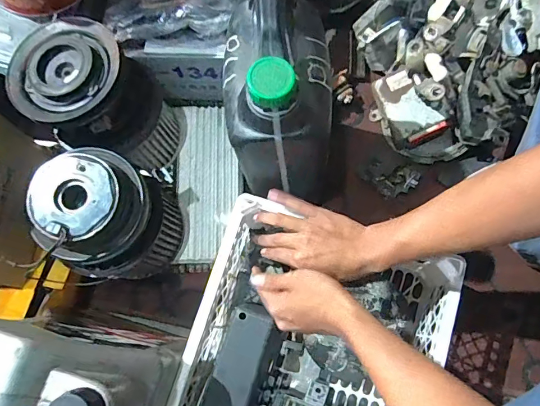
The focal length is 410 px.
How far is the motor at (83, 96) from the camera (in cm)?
57.8
